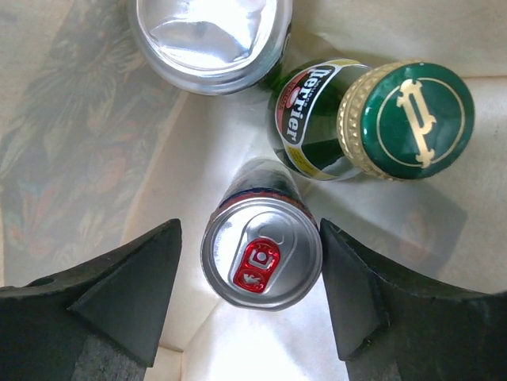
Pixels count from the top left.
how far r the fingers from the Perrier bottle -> 0.096 meters from the fingertips.
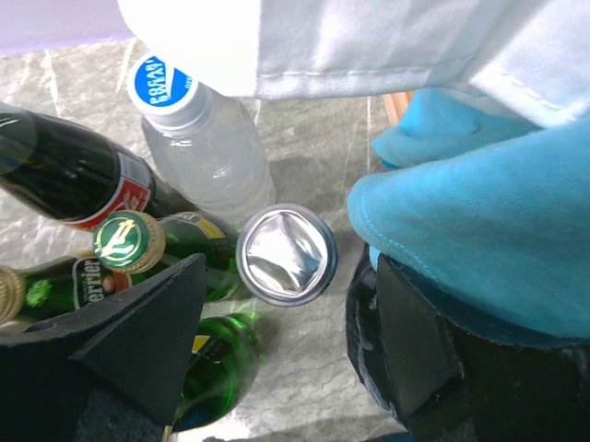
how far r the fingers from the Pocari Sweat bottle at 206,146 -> 0.076 meters from the fingertips.
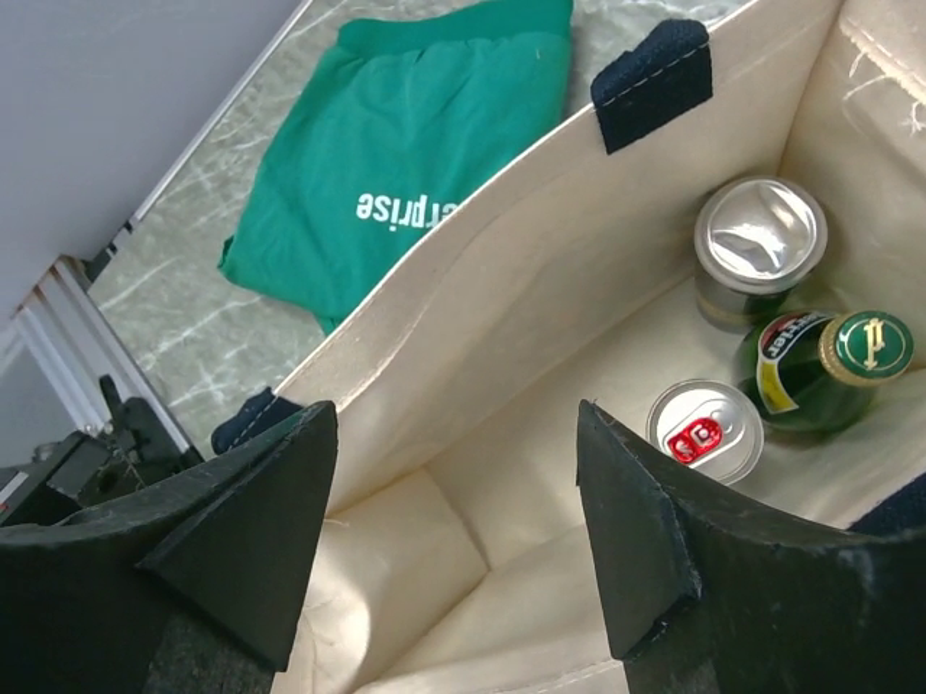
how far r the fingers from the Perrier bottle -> 0.154 meters from the fingertips.
